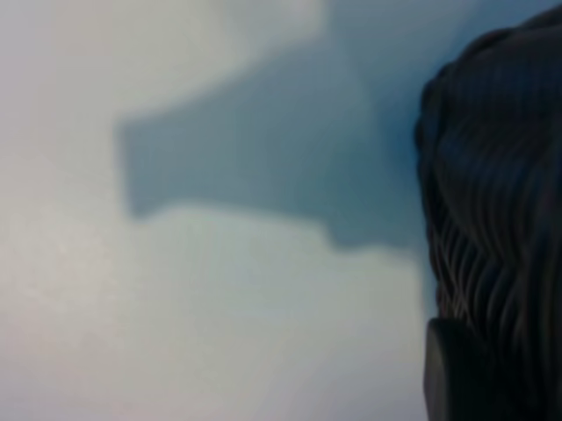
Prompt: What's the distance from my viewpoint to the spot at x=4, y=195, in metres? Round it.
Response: 0.13 m

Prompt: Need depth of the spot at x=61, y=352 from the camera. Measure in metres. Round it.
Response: 0.15 m

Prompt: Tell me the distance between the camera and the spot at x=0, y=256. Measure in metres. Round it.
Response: 0.14 m

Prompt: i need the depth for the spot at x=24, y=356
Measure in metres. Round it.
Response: 0.15 m

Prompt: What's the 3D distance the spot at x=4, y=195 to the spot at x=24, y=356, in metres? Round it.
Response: 0.05 m

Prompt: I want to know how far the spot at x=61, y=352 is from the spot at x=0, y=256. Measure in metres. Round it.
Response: 0.04 m

